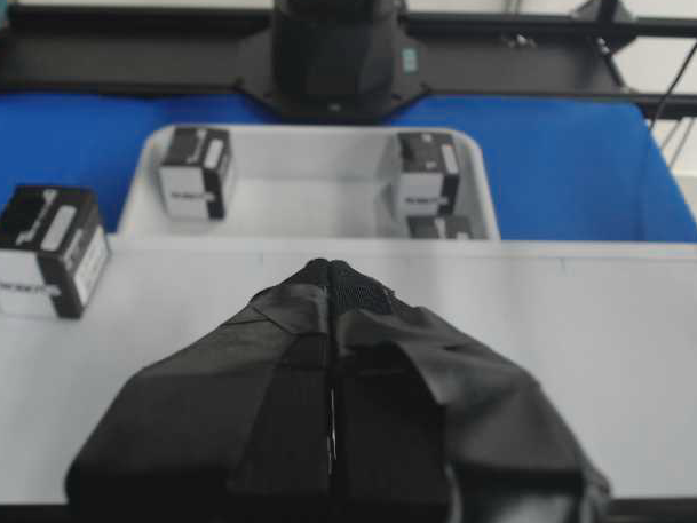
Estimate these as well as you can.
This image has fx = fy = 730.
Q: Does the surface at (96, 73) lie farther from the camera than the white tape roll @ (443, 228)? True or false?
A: I can't spot any white tape roll.
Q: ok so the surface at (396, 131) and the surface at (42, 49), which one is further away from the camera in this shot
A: It would be the surface at (42, 49).
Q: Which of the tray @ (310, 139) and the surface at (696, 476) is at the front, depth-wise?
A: That would be the surface at (696, 476).
